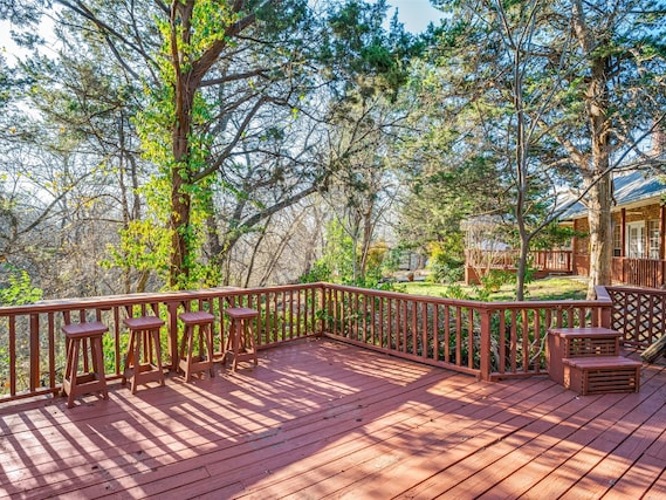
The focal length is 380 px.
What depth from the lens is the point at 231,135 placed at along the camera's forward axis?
28.9ft

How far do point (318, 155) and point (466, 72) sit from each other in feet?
10.4

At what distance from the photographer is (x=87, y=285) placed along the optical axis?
8524 millimetres

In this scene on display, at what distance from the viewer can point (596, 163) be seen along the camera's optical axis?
689 cm

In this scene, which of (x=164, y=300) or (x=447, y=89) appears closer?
(x=164, y=300)

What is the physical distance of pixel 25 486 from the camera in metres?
2.25

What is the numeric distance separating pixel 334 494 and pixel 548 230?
9119mm

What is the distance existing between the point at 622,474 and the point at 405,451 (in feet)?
4.23

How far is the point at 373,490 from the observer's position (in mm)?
2187

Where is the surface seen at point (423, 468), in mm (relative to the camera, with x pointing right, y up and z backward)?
(561, -1361, -2392)

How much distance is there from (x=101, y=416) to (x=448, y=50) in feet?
22.6

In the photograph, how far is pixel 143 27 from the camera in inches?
268

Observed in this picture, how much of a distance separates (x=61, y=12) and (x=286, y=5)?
4091mm

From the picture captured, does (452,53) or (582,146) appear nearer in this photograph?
(452,53)

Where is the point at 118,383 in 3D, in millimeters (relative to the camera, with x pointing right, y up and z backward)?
(-2180, -1357, -3918)

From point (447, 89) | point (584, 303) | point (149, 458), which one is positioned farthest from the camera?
point (447, 89)

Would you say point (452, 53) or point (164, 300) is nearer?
point (164, 300)

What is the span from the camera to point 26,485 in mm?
2259

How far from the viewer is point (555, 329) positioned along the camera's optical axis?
397cm

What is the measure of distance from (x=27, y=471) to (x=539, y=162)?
9249mm

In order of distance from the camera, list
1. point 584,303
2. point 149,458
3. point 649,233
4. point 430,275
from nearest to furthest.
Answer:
1. point 149,458
2. point 584,303
3. point 649,233
4. point 430,275

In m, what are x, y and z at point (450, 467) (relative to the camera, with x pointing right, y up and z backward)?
(0.73, -1.36, -2.40)

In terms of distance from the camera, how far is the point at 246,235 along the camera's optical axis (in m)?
10.7
